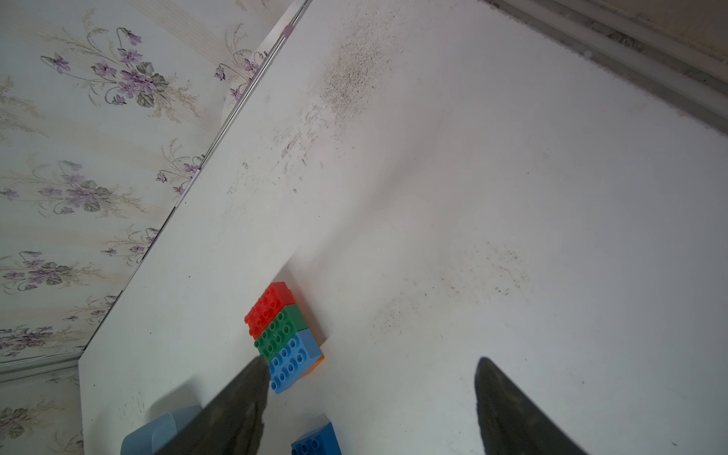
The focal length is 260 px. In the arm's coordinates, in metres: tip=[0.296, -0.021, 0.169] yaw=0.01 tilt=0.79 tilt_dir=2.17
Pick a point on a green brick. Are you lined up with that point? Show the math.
Green brick: at (289, 321)
Spot straight below the gripper: (453, 313)
Error right in the picture ≈ -0.168 m
Error up in the picture ≈ -0.017 m
Picture right, in the arm's axes = (cos(yaw), sin(yaw)) = (cos(0.01), sin(0.01)) = (1.000, 0.010)
Picture up, in the arm's axes = (-sin(yaw), cos(yaw)) = (-0.010, 1.000)
Move = error right × picture right + error up × picture up = -0.168 × (1.000, 0.010) + (-0.017) × (-0.010, 1.000) = (-0.168, -0.019) m
Goal = tip + move = (0.296, -0.021) + (-0.168, -0.019) = (0.128, -0.040) m
Distance to move = √((-0.168)² + (-0.019)²) = 0.169 m
Lined up (within 0.02 m)? 0.169 ≥ 0.02, so no
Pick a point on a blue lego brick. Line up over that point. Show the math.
Blue lego brick: at (299, 354)
Spot straight below the gripper: (453, 313)
Error right in the picture ≈ -0.148 m
Error up in the picture ≈ -0.047 m
Picture right, in the arm's axes = (cos(yaw), sin(yaw)) = (cos(0.01), sin(0.01)) = (1.000, 0.010)
Picture up, in the arm's axes = (-sin(yaw), cos(yaw)) = (-0.010, 1.000)
Move = error right × picture right + error up × picture up = -0.148 × (1.000, 0.010) + (-0.047) × (-0.010, 1.000) = (-0.148, -0.048) m
Goal = tip + move = (0.296, -0.021) + (-0.148, -0.048) = (0.148, -0.069) m
Distance to move = √((-0.148)² + (-0.048)²) = 0.156 m
Lined up to begin with (within 0.02 m)? 0.156 ≥ 0.02, so no
